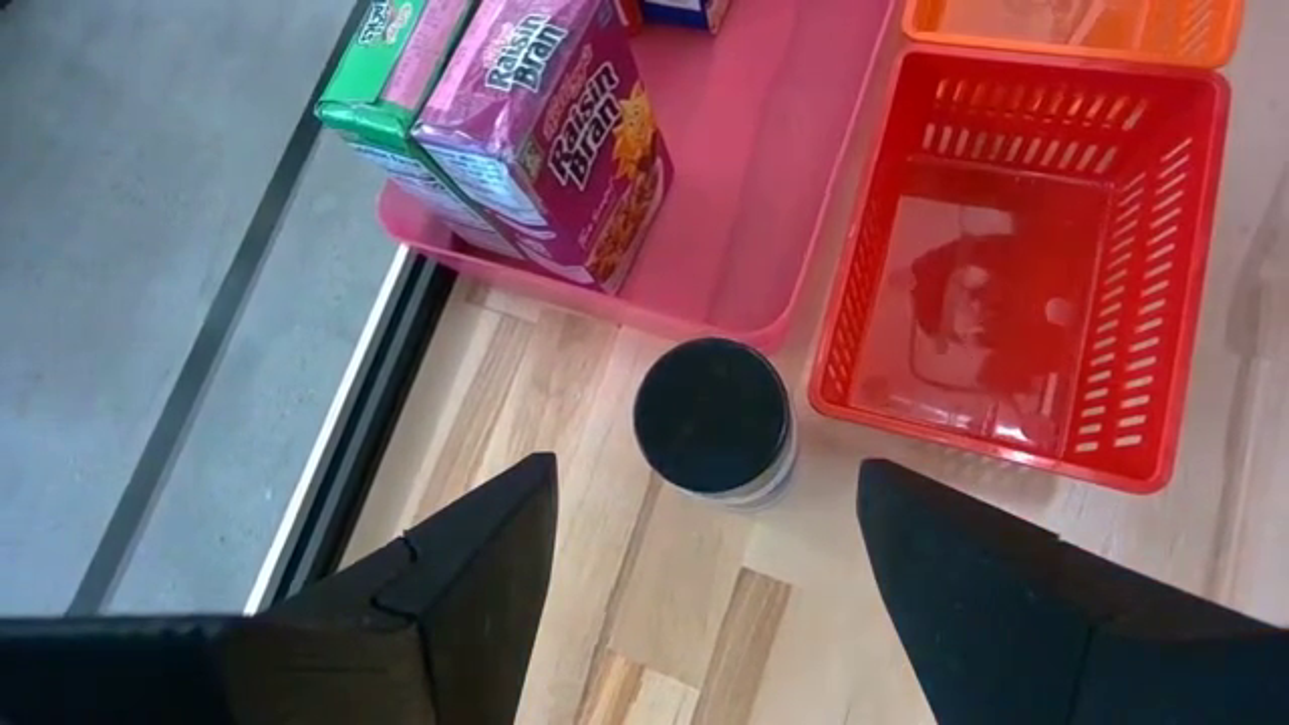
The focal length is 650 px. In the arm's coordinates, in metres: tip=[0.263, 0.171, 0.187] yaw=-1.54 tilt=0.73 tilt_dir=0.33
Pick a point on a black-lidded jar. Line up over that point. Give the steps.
Black-lidded jar: at (713, 409)
Spot straight below the gripper: (787, 555)
Error right in the image ≈ -0.010 m
Error up in the image ≈ 0.032 m
Image right, in the arm's axes = (cos(yaw), sin(yaw)) = (cos(-1.54), sin(-1.54)) = (0.031, -1.000)
Image up, in the arm's axes = (-sin(yaw), cos(yaw)) = (1.000, 0.031)
Move = error right · image right + error up · image up = -0.010 · (0.031, -1.000) + 0.032 · (1.000, 0.031) = (0.032, 0.011) m
Goal = tip + move = (0.263, 0.171) + (0.032, 0.011) = (0.295, 0.182) m
Length of the move = √(0.032² + 0.011²) = 0.034 m
Lined up to begin with (within 0.02 m)? 0.034 ≥ 0.02, so no
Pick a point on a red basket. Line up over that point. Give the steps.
Red basket: at (1014, 309)
Spot straight below the gripper: (787, 555)
Error right in the image ≈ 0.102 m
Error up in the image ≈ 0.097 m
Image right, in the arm's axes = (cos(yaw), sin(yaw)) = (cos(-1.54), sin(-1.54)) = (0.031, -1.000)
Image up, in the arm's axes = (-sin(yaw), cos(yaw)) = (1.000, 0.031)
Move = error right · image right + error up · image up = 0.102 · (0.031, -1.000) + 0.097 · (1.000, 0.031) = (0.100, -0.099) m
Goal = tip + move = (0.263, 0.171) + (0.100, -0.099) = (0.363, 0.072) m
Length of the move = √(0.100² + (-0.099)²) = 0.141 m
Lined up to begin with (within 0.02 m)? 0.141 ≥ 0.02, so no
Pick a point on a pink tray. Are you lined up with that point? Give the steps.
Pink tray: at (754, 89)
Spot straight below the gripper: (787, 555)
Error right in the image ≈ 0.002 m
Error up in the image ≈ 0.226 m
Image right, in the arm's axes = (cos(yaw), sin(yaw)) = (cos(-1.54), sin(-1.54)) = (0.031, -1.000)
Image up, in the arm's axes = (-sin(yaw), cos(yaw)) = (1.000, 0.031)
Move = error right · image right + error up · image up = 0.002 · (0.031, -1.000) + 0.226 · (1.000, 0.031) = (0.226, 0.005) m
Goal = tip + move = (0.263, 0.171) + (0.226, 0.005) = (0.489, 0.176) m
Length of the move = √(0.226² + 0.005²) = 0.226 m
Lined up (within 0.02 m)? 0.226 ≥ 0.02, so no
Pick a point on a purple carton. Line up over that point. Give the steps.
Purple carton: at (534, 129)
Spot straight below the gripper: (787, 555)
Error right in the image ≈ -0.062 m
Error up in the image ≈ 0.125 m
Image right, in the arm's axes = (cos(yaw), sin(yaw)) = (cos(-1.54), sin(-1.54)) = (0.031, -1.000)
Image up, in the arm's axes = (-sin(yaw), cos(yaw)) = (1.000, 0.031)
Move = error right · image right + error up · image up = -0.062 · (0.031, -1.000) + 0.125 · (1.000, 0.031) = (0.123, 0.066) m
Goal = tip + move = (0.263, 0.171) + (0.123, 0.066) = (0.386, 0.237) m
Length of the move = √(0.123² + 0.066²) = 0.140 m
Lined up to begin with (within 0.02 m)? 0.140 ≥ 0.02, so no
